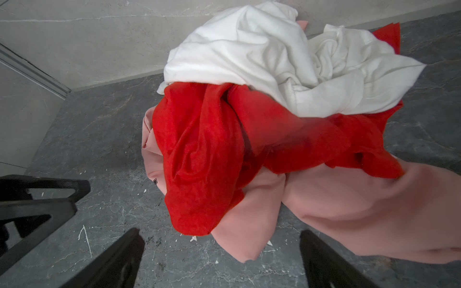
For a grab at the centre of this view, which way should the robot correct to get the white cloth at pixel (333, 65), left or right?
right
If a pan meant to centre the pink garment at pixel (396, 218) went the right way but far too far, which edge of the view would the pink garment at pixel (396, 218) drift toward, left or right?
left
